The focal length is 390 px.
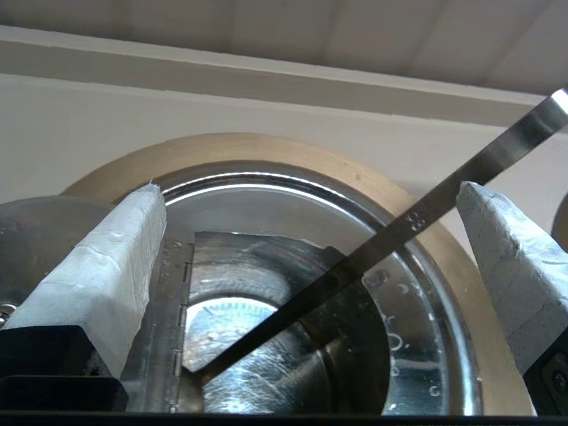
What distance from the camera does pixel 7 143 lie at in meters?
0.254

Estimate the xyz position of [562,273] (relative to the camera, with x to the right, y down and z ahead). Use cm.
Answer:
(6.7, 1.5, 9.2)

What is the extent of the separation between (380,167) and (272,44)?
0.129 metres

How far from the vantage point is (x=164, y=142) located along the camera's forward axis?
273 mm

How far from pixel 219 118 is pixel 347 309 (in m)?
0.176

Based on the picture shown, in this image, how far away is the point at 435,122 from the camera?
13.72 inches

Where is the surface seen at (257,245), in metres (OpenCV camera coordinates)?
(-0.017, 0.020, 0.243)

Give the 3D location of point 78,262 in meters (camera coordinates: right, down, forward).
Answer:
(-0.051, 0.012, 0.095)

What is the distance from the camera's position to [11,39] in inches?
10.59

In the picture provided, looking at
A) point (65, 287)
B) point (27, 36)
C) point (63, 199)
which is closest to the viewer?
point (65, 287)

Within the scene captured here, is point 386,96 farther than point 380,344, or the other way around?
point 386,96

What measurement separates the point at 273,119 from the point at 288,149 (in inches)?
1.56

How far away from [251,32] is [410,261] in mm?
206

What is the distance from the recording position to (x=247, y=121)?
0.308m

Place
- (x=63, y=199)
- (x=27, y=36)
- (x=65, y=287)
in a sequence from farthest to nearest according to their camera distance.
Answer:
1. (x=27, y=36)
2. (x=63, y=199)
3. (x=65, y=287)

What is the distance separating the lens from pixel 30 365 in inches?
2.82

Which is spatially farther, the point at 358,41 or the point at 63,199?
the point at 358,41

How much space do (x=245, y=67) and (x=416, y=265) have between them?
19.2 centimetres

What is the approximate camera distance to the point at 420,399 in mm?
204

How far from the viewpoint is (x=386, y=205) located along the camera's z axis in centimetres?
27.7

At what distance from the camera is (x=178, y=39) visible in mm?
296

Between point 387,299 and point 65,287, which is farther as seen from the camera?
point 387,299

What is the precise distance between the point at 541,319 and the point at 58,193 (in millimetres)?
258
